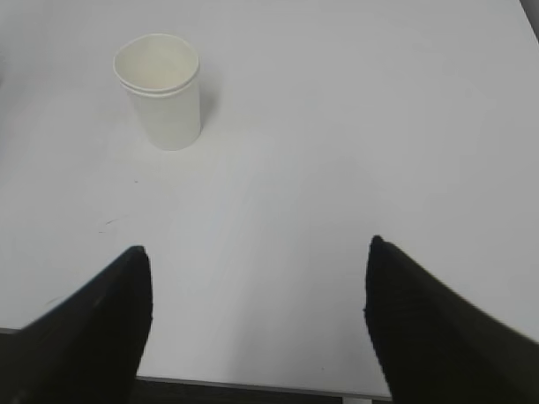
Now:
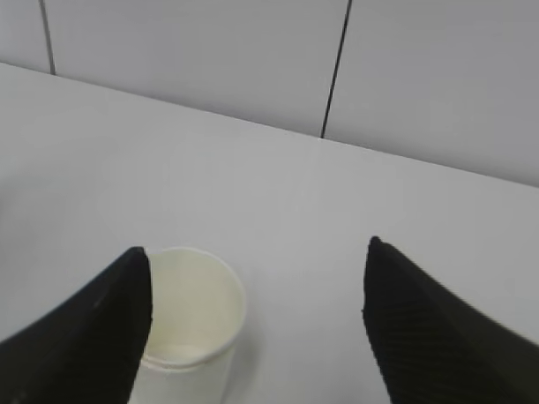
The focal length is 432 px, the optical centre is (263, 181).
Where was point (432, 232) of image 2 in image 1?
[331, 5]
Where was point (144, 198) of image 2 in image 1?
[105, 23]
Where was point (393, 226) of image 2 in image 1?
[302, 7]
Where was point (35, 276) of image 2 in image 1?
[50, 89]
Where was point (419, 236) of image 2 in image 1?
[321, 11]
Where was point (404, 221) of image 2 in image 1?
[310, 2]
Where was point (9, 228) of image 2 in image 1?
[14, 64]
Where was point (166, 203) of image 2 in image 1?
[124, 24]
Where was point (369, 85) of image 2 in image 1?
out of view
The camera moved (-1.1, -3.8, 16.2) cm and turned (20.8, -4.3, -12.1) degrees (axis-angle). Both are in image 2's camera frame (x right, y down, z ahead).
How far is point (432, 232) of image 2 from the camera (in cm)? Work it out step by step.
Match in image 1: (331, 5)
Lens distortion: small
With the camera's turn undone = (331, 5) rotated by (-20.8, 4.3, 12.1) degrees = (377, 188)
Shift in x = 377 − 432 = -55 px
Pixels from centre = 377 − 263 = 114 px
Depth = (focal length × move right − pixels from centre × move ahead) / shift = (432 × (-1.1) − 114 × 16.2) / (-55) = (-475.2 − 1846.8) / (-55) = -2322 / (-55) = 42.2 cm
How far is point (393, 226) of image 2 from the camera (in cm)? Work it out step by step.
Match in image 1: (302, 7)
Lens distortion: small
With the camera's turn undone = (302, 7) rotated by (-20.8, 4.3, 12.1) degrees = (349, 185)
Shift in x = 349 − 393 = -44 px
Pixels from centre = 349 − 263 = 86 px
Depth = (focal length × move right − pixels from centre × move ahead) / shift = (432 × (-1.1) − 86 × 16.2) / (-44) = (-475.2 − 1393.2) / (-44) = -1868.4 / (-44) = 42.5 cm
